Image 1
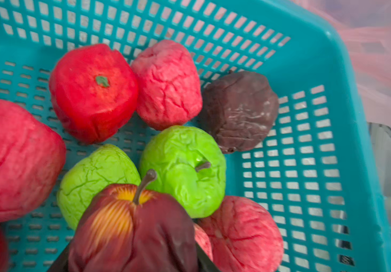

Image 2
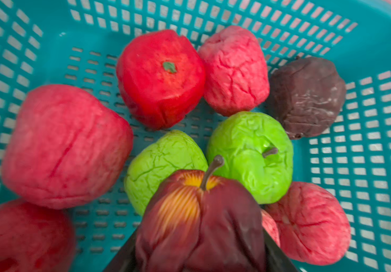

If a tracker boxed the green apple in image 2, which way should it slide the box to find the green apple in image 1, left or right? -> Left.
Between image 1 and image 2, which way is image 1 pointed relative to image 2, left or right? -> Right.
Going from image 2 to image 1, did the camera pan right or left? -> Right.
